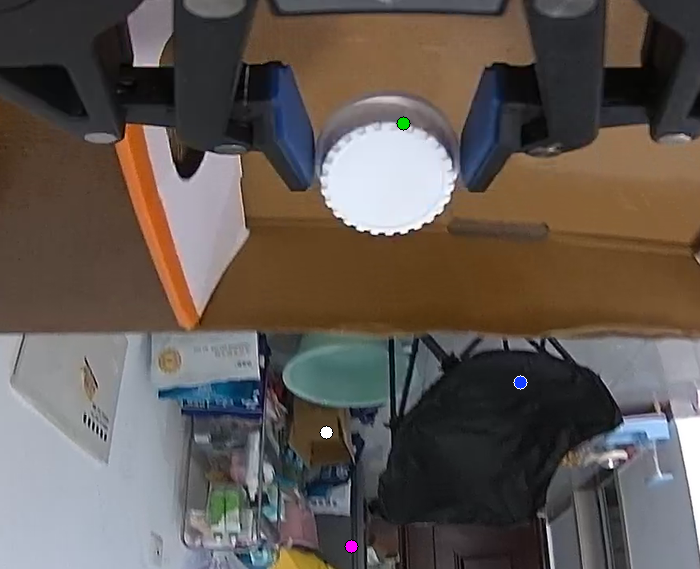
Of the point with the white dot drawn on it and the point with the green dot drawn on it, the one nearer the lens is the point with the green dot drawn on it.
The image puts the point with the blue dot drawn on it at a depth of 4.4 feet.
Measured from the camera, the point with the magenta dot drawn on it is 8.4 feet away.
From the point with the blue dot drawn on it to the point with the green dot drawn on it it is 4.2 feet.
